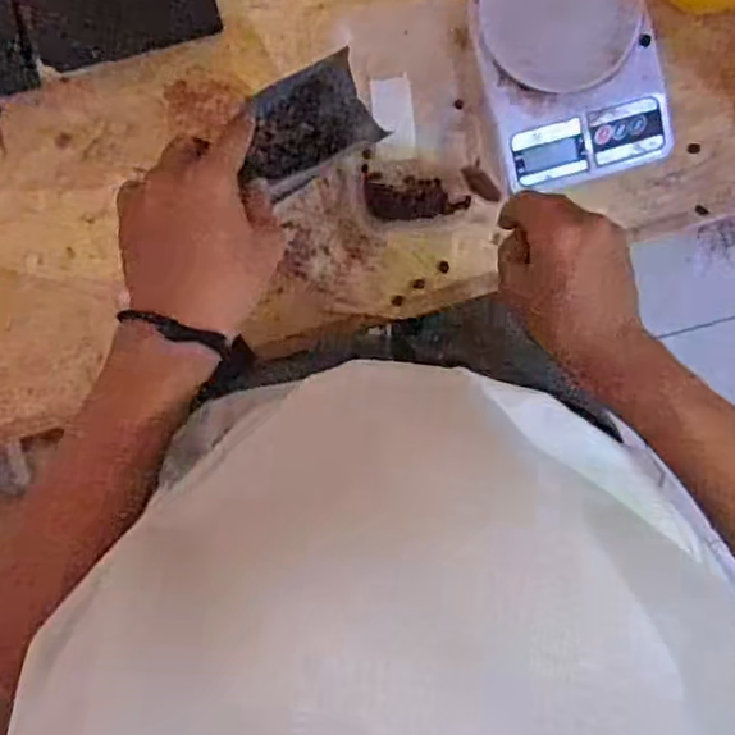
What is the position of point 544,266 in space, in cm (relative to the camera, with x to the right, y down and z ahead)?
(10.6, -6.2, 47.9)

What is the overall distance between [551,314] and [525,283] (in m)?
0.027

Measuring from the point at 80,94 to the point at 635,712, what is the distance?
23.13 inches

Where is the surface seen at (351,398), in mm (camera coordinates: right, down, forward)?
(-7, 12, 386)

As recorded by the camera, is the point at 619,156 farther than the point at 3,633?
Yes

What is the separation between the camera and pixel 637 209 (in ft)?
2.177

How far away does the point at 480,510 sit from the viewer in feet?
1.078

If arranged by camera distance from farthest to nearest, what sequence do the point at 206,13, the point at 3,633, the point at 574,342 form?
the point at 206,13 → the point at 574,342 → the point at 3,633

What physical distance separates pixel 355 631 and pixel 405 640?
0.80 inches

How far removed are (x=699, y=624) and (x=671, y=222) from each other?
46.8 centimetres

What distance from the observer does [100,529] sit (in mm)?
411

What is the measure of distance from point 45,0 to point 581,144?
431mm

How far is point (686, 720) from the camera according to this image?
23.1 cm

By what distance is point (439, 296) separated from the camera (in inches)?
26.67

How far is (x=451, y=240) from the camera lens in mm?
662

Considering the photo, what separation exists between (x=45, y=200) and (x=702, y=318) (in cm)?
118.5

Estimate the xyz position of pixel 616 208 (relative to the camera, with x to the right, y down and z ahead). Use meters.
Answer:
(0.208, -0.135, 0.660)

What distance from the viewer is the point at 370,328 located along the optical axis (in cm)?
68.4

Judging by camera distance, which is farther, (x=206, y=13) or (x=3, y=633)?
(x=206, y=13)

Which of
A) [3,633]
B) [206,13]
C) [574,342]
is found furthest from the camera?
[206,13]

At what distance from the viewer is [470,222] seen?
65.7 centimetres

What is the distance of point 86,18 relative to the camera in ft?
2.025
